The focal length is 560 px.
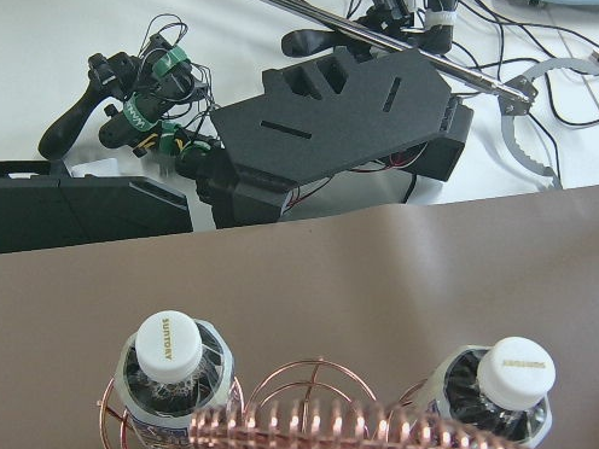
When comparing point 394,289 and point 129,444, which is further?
point 394,289

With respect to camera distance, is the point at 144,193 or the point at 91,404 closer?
the point at 91,404

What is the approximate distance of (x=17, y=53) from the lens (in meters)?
0.756

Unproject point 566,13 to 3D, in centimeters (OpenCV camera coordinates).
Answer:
(39.6, -31.3, 85.3)

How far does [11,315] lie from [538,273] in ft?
1.551

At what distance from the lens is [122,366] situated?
0.284 metres

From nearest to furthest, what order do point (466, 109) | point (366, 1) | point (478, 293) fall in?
1. point (478, 293)
2. point (466, 109)
3. point (366, 1)

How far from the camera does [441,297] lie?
50.9 centimetres

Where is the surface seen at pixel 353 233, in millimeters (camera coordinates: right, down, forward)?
(51, 9, 533)

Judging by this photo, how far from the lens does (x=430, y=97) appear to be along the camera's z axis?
0.588 m

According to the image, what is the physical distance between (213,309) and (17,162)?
304 millimetres

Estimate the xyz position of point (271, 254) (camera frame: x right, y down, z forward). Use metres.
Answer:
(-0.026, 0.027, 0.518)

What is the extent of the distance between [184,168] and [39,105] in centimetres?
25.7

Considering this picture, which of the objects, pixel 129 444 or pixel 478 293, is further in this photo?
pixel 478 293

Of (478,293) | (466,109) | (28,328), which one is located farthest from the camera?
(466,109)

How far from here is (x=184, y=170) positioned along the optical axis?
605mm

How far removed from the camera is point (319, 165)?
1.753ft

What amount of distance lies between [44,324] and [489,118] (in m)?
0.588

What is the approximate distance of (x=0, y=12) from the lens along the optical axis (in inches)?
31.16

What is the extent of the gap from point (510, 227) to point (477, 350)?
0.276 meters

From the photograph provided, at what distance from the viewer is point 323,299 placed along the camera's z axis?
0.501 meters

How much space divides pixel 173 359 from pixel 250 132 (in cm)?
34.0

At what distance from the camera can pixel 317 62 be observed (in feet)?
2.020
